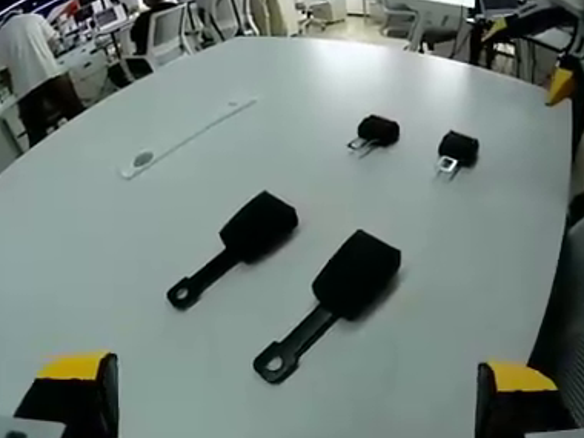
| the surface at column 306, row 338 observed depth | 25.8 centimetres |
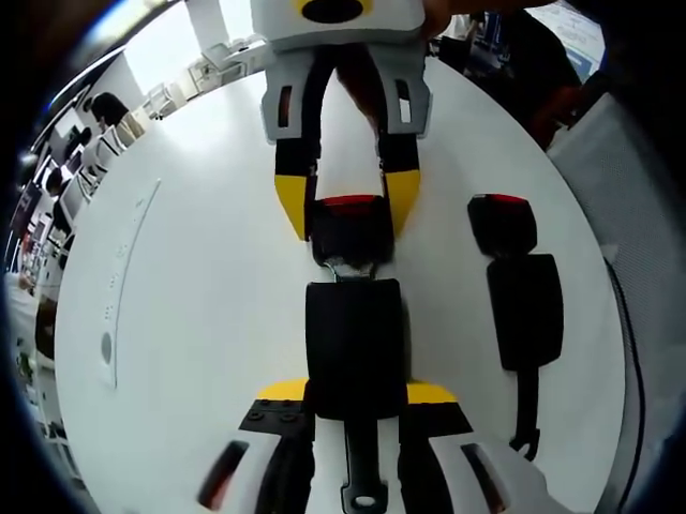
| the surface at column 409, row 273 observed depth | 15.0 centimetres |
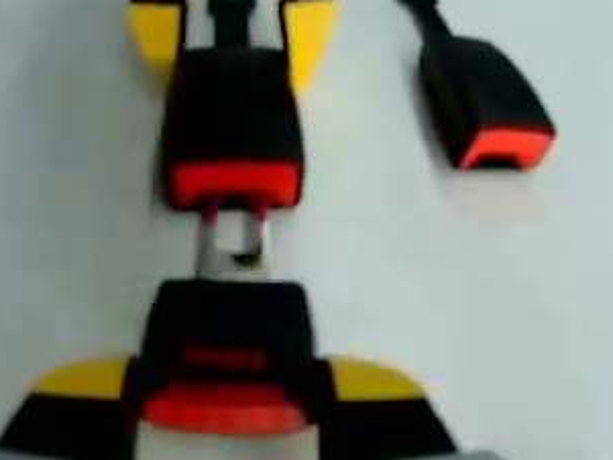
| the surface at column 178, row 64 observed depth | 16.2 centimetres |
